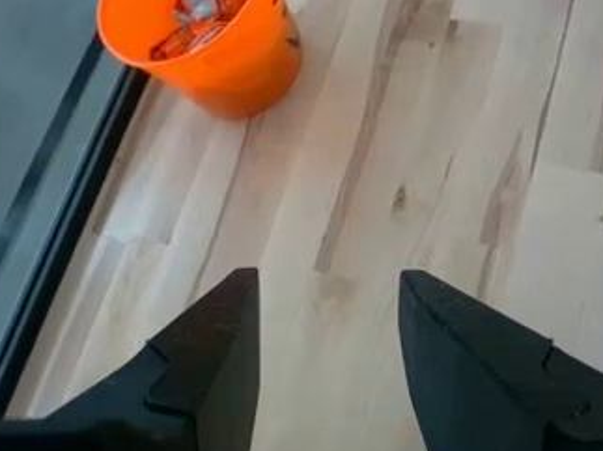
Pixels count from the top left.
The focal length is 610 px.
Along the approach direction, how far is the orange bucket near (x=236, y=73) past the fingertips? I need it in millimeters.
Something like 364 millimeters.

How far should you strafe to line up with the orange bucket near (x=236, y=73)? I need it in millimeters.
42 millimeters left to line up with the orange bucket near (x=236, y=73).

